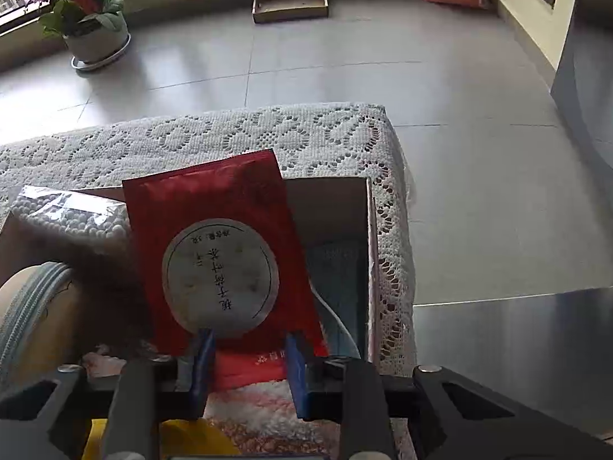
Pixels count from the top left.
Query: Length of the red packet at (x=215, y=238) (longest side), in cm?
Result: 9.1 cm
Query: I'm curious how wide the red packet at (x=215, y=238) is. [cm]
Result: 6.5 cm
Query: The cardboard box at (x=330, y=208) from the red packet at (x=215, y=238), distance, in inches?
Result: 2.1 in
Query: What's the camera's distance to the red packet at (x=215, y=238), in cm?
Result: 16.5 cm
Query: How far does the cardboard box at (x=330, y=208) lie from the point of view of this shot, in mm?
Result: 178 mm
